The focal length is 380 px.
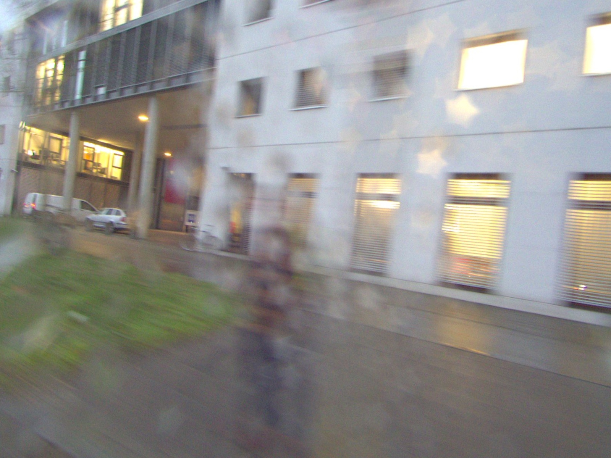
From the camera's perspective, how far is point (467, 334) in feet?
19.9

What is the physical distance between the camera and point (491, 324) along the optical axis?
290 inches

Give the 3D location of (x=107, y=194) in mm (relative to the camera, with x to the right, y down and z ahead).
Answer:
(-17920, -2973, 33268)

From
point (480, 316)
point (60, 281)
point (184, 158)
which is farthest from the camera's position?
point (184, 158)

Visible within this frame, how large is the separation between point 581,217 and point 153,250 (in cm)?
1280

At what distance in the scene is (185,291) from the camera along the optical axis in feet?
21.6

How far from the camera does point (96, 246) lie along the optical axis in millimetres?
12665

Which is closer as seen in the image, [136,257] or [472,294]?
[472,294]

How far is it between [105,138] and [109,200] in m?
5.71

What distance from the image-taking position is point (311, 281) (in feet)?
8.10

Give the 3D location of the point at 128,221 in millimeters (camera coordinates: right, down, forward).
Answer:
(-10239, -418, 21306)

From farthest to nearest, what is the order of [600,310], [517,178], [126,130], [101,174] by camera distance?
[101,174], [126,130], [517,178], [600,310]

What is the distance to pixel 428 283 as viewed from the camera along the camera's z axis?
10368 millimetres

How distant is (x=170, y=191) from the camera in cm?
3908

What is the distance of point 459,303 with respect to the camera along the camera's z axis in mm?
9258

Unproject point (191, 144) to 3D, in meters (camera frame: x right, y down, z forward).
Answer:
(-8.95, -6.38, 29.18)

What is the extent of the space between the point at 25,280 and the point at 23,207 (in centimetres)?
2770

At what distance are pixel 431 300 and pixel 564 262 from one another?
3007 mm

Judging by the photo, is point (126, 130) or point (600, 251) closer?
point (600, 251)

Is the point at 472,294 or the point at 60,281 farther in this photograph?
the point at 472,294

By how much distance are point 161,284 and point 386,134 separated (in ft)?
19.5

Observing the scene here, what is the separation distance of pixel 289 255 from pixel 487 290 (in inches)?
348

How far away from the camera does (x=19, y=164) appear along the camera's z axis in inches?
1077
